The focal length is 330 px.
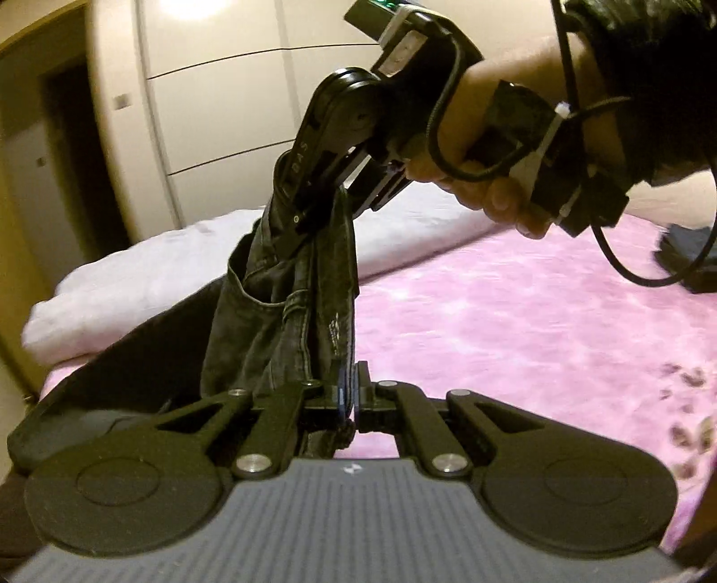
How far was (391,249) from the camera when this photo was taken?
2.743 feet

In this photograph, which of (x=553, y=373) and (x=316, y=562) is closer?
(x=316, y=562)

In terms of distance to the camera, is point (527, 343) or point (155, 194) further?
point (155, 194)

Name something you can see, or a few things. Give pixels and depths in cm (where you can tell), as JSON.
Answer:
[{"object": "wardrobe", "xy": [224, 112]}, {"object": "pink bed cover", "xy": [515, 323], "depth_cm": 64.6}]

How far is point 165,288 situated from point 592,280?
1.06 m

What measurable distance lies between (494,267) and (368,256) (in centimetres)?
34.2

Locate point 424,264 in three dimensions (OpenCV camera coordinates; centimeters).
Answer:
(18.2, -9.8, 90.1)

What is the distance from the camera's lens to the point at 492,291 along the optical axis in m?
0.76

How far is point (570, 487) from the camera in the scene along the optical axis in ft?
0.16

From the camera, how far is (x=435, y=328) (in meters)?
0.68

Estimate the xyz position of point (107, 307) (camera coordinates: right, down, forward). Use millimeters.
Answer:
(-588, 17, 638)

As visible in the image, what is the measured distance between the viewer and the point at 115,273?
817 mm

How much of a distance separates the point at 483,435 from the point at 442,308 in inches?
26.57

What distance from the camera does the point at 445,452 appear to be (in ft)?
0.22

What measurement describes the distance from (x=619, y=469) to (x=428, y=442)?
0.05m

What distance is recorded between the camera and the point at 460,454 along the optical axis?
66 millimetres

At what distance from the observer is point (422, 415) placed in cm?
8.6

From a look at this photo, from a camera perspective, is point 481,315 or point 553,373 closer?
point 553,373
